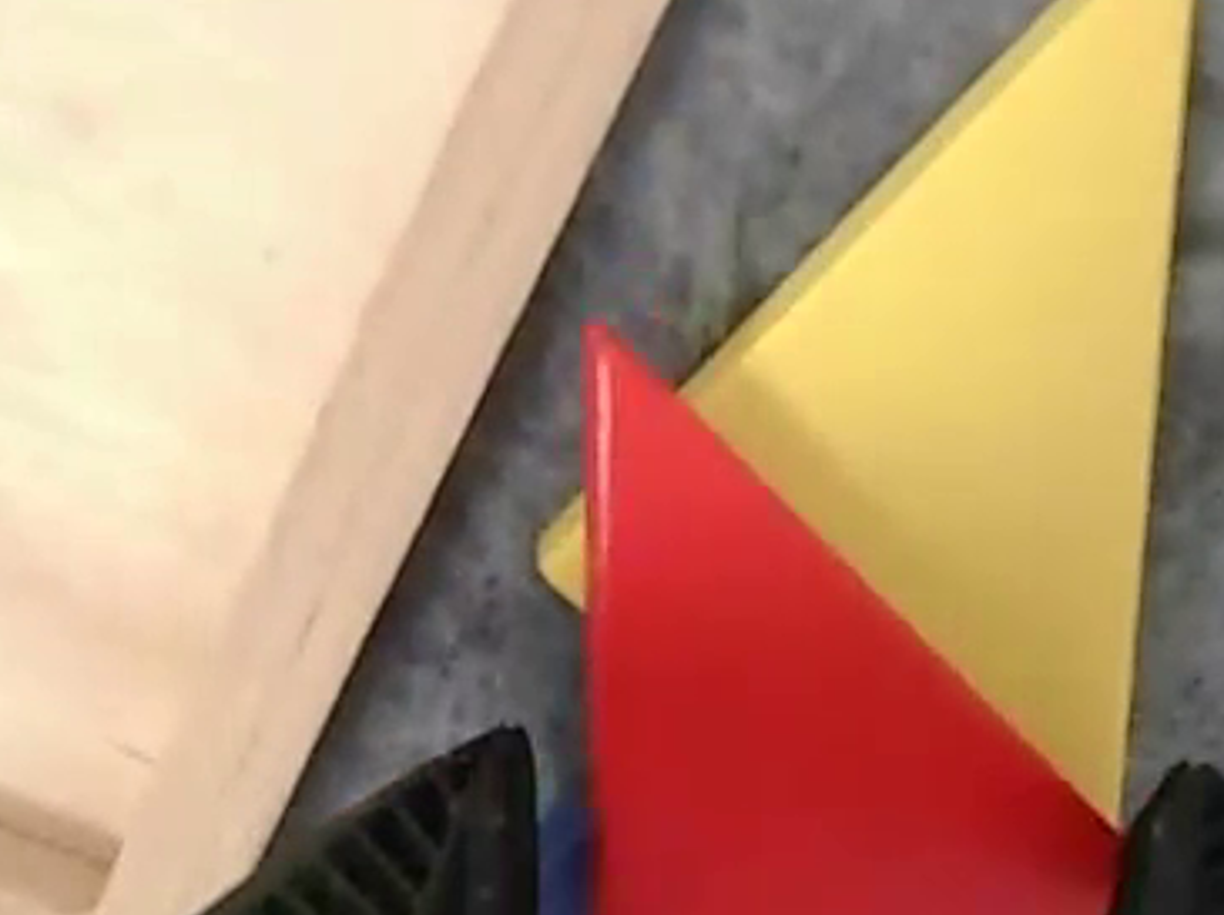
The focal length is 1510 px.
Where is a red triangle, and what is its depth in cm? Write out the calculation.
Position in the image: (856, 889)
Opposite edges: (600, 836), (1109, 831)
Size in pixels = √((1109 - 600)² + (836 - 831)²) = 509 px
Actual size ≈ 4.2 cm
Distance = focal length × actual size / size in pixels = 1510 × 4.2 / 509 = 12.5 cm
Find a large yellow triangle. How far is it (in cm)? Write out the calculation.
Position in the image: (947, 387)
Opposite edges: (748, 322), (1159, 359)
Size in pixels = √((1159 - 748)² + (359 - 322)²) = 413 px
Actual size ≈ 3.3 cm
Distance = focal length × actual size / size in pixels = 1510 × 3.3 / 413 = 12.1 cm
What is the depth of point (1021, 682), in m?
0.128
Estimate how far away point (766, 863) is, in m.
0.122
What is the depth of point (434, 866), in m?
0.108
